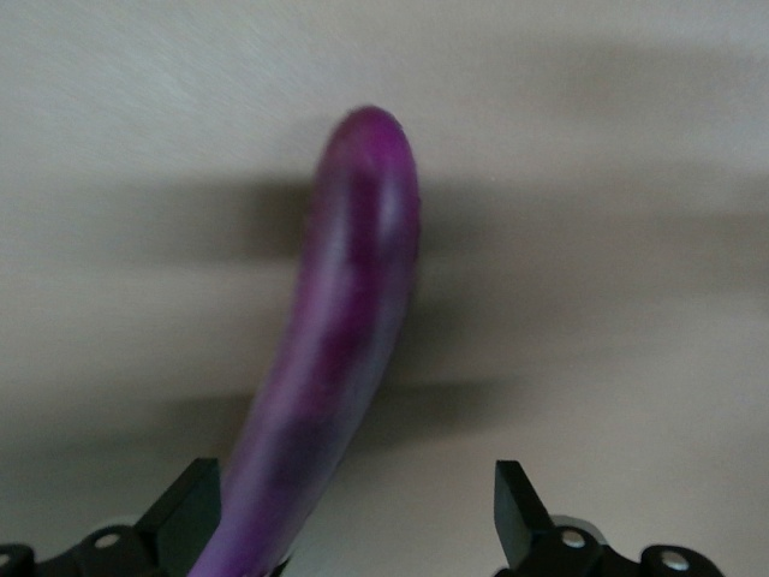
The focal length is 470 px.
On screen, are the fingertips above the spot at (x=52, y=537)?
yes
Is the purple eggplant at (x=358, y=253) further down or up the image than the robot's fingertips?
up
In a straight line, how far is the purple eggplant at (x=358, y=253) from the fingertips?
7.7 centimeters
